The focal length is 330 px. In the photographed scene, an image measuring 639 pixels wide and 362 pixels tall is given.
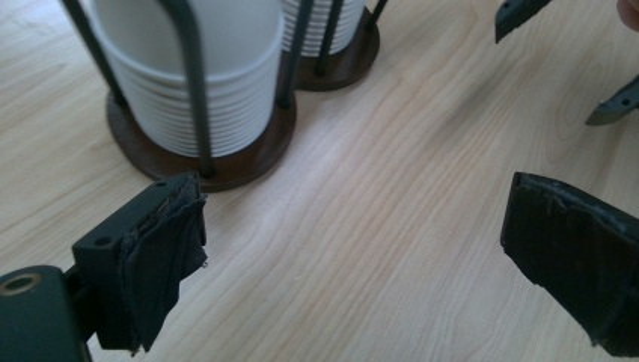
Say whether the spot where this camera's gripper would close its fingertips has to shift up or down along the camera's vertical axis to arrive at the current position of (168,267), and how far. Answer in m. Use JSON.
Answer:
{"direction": "down", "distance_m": 0.018}

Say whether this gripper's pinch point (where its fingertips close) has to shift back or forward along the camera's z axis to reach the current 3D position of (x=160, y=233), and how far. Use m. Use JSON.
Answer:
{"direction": "back", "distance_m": 0.042}

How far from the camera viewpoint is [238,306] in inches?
6.44

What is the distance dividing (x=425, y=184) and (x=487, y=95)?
0.109m

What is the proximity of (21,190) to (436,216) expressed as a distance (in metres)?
0.230

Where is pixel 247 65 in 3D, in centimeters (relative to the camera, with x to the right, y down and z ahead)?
(-2.8, -4.6, 13.0)

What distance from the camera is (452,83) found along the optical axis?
0.263 m

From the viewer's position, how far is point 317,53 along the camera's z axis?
0.728 ft

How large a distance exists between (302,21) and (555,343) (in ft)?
0.749

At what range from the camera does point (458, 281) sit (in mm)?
195

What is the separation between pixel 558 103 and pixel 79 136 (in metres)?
0.358

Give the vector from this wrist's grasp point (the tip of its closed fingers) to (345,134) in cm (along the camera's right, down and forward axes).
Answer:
(0.8, -3.3, 10.8)

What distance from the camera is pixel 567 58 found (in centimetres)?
31.2

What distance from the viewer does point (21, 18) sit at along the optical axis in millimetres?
203

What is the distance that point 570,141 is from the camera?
0.266 metres

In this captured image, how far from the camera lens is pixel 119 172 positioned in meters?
0.178

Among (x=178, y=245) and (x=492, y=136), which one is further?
(x=492, y=136)

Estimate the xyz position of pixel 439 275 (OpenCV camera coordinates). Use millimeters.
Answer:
(71, 56, 194)

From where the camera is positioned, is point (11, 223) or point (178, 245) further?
point (11, 223)

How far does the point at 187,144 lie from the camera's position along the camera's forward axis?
0.539 feet

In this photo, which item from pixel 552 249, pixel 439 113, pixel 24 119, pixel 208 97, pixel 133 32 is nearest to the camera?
pixel 552 249

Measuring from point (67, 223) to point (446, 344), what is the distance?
0.208 meters

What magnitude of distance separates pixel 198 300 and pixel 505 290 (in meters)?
0.178

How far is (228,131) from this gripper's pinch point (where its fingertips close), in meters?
0.080

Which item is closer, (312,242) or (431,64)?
(312,242)

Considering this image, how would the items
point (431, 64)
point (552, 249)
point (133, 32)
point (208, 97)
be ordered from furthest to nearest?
point (431, 64) → point (208, 97) → point (133, 32) → point (552, 249)

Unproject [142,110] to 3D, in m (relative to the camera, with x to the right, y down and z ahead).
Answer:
(-0.082, -0.033, 0.151)
